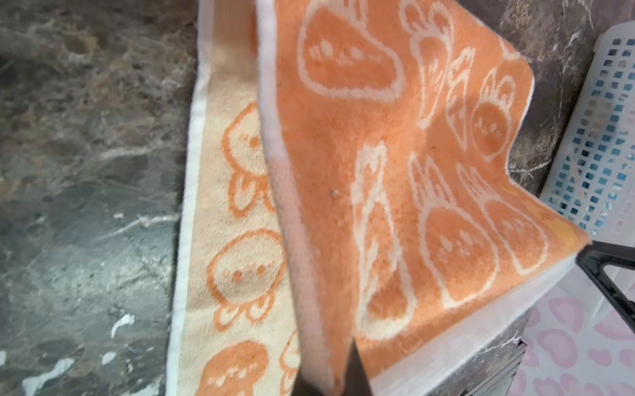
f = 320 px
Is the point at [200, 173] out past 300 mm from the camera? True or false?

false

Is the point at [458, 31] out past 100 mm from the camera? True or false?

true

Is the point at [17, 76] out past 200 mm from the camera? True or false?

false

Is the point at [471, 89] out past 300 mm from the camera? True or false?

false

Is the point at [187, 5] out past 310 mm from the camera? True or false?

false

Is the point at [227, 245] out past 130 mm from the camera? True or false?

true

Tell me the distance between the camera and the point at [67, 252].

Its depth is about 142 mm.

